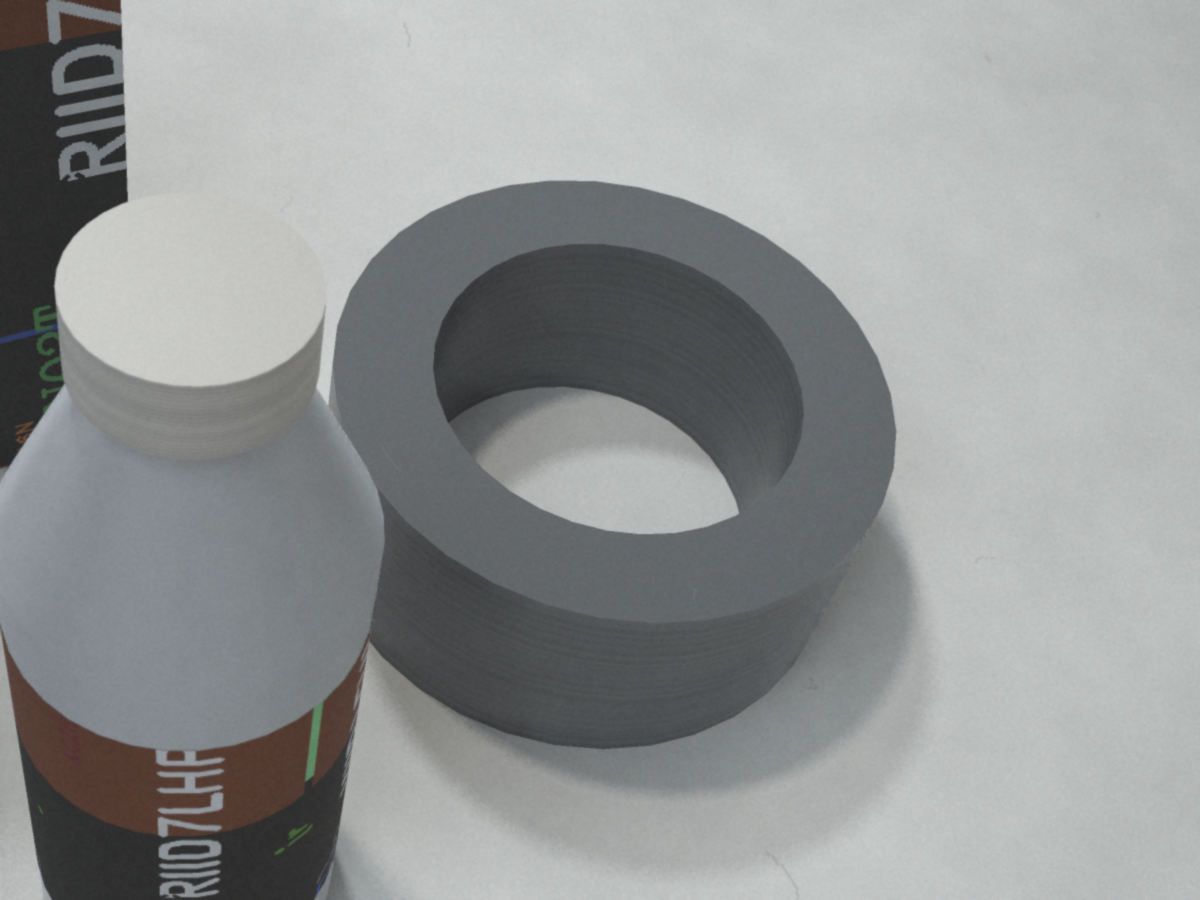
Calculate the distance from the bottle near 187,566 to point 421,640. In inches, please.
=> 5.1 inches
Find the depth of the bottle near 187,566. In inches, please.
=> 8.0 inches
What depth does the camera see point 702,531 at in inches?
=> 12.5 inches
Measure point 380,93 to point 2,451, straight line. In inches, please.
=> 6.0 inches
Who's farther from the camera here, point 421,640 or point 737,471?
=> point 737,471
